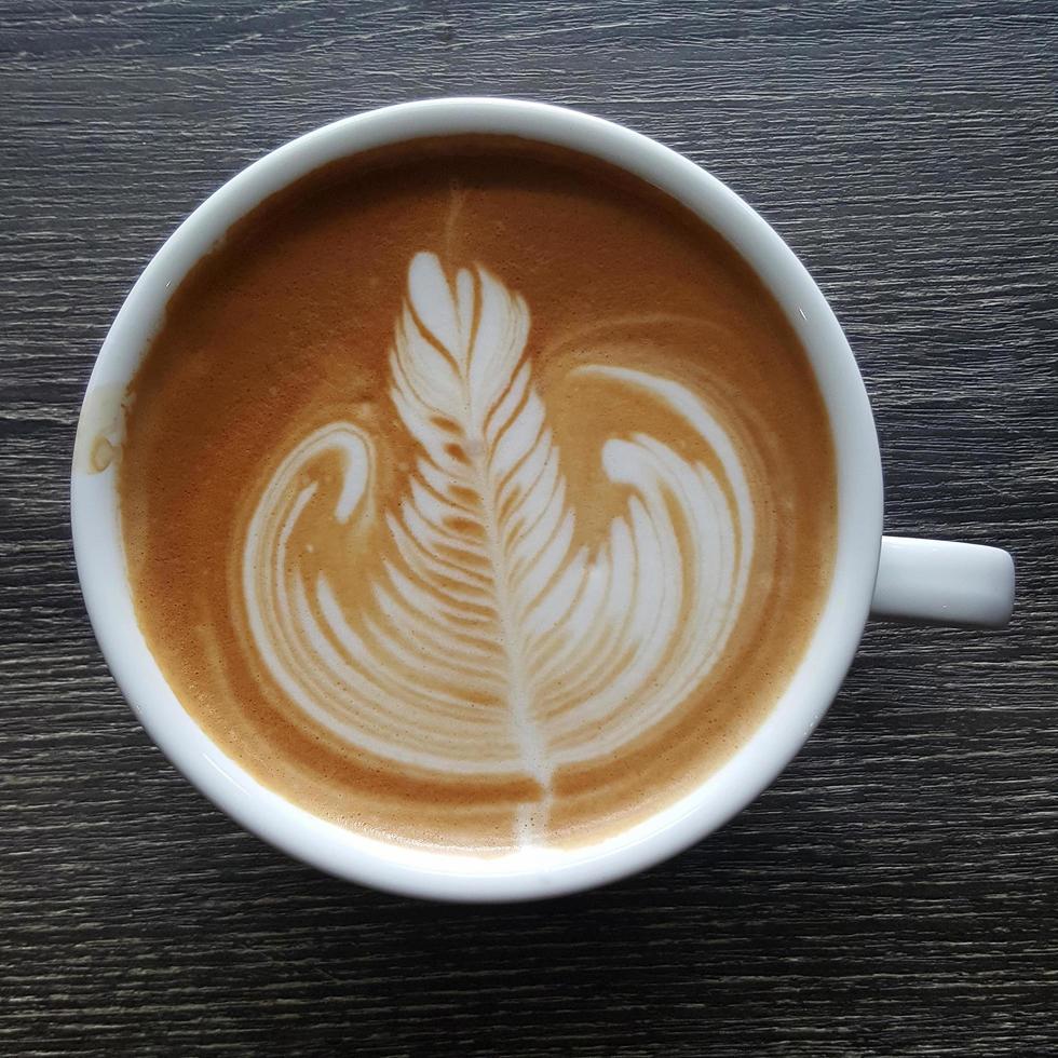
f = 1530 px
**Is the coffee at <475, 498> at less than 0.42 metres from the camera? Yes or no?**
Yes

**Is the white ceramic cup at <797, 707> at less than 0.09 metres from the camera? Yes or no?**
No

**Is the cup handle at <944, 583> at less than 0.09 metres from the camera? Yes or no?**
No

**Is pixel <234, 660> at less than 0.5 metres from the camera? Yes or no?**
Yes

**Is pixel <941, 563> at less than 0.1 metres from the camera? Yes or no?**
No

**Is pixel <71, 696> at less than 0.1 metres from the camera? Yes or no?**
No

